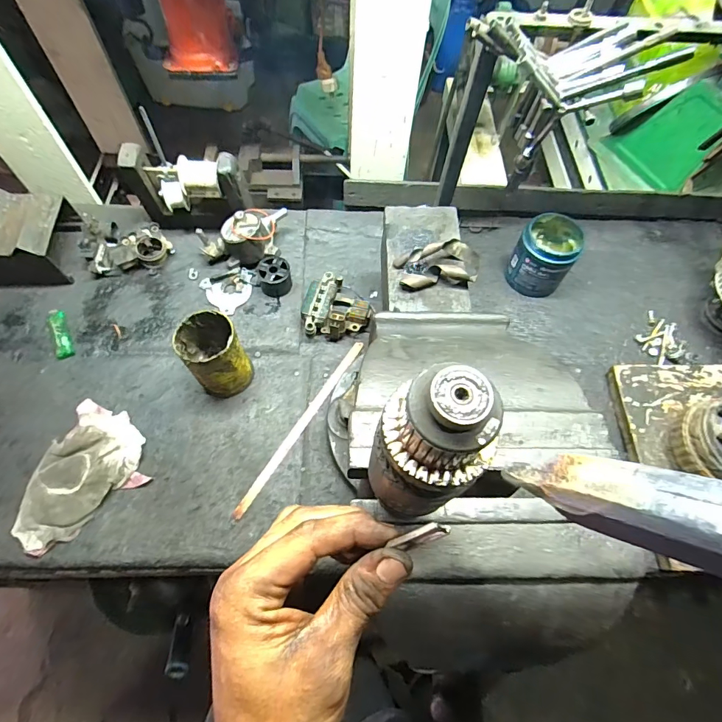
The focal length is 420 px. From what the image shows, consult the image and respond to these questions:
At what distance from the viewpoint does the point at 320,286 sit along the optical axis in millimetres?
661

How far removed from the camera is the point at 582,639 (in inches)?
11.02

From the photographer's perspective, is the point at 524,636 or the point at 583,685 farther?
the point at 583,685

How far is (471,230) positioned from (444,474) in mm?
691

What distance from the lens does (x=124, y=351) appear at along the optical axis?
24.98 inches

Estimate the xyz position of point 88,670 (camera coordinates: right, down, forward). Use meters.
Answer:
(-0.745, 0.843, 1.140)

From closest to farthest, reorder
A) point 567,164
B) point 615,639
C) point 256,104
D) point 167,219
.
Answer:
point 167,219
point 567,164
point 615,639
point 256,104

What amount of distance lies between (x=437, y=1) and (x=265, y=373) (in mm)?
1346

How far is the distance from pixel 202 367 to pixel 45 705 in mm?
1284

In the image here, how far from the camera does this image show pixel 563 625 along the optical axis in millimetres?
279

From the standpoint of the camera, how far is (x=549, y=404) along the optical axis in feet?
1.088

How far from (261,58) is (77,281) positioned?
2217 millimetres

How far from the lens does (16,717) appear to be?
1121 mm

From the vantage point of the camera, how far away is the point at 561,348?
0.669 m

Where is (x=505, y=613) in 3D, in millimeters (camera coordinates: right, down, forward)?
(95, 167, 276)

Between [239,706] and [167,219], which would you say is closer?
[239,706]

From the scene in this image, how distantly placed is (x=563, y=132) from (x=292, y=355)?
961 mm

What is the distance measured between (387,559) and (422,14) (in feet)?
2.322

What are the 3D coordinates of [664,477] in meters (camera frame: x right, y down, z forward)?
(0.089, 0.034, 0.123)

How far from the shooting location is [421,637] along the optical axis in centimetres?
28.8

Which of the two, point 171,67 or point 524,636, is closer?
point 524,636

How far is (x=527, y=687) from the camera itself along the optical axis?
1200 millimetres

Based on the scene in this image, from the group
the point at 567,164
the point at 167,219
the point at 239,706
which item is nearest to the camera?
the point at 239,706
